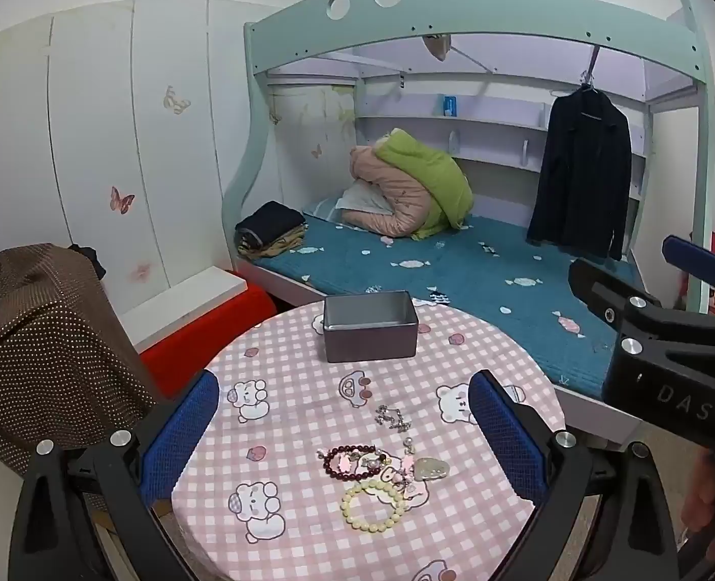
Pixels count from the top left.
The depth gap between the spot at (x=582, y=159) and the farther spot at (x=318, y=194) is 865 millimeters.
The spot at (x=156, y=158) is at a depth of 1072 millimeters.
Between the spot at (x=208, y=106) and the spot at (x=441, y=388), the one more in the foreground is the spot at (x=441, y=388).
Between the spot at (x=421, y=280) and the spot at (x=335, y=205), the one that comes first in depth is the spot at (x=421, y=280).
